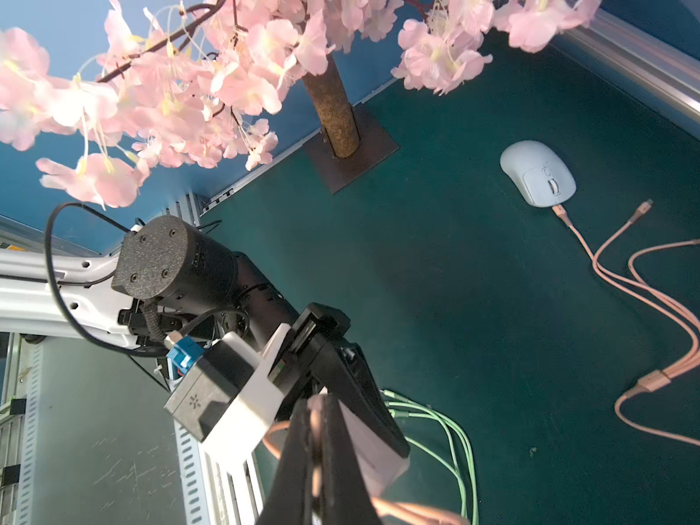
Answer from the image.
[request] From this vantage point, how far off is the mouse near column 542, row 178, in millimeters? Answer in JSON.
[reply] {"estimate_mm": 409}
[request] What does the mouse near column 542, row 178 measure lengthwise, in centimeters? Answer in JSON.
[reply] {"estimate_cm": 10.1}
